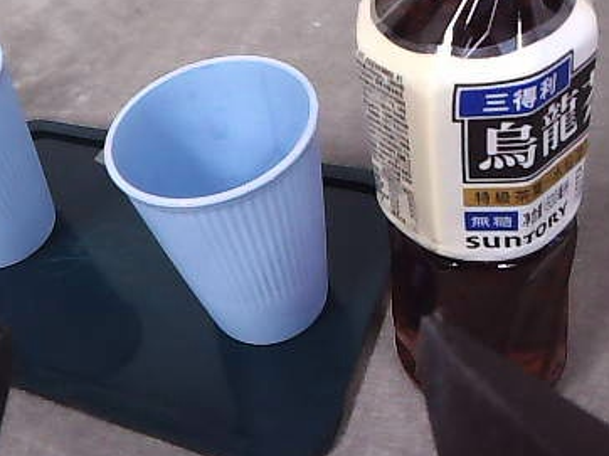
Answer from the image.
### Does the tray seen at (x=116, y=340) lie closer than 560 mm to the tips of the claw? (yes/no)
Yes

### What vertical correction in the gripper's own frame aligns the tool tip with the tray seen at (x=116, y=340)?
Down by 132 mm

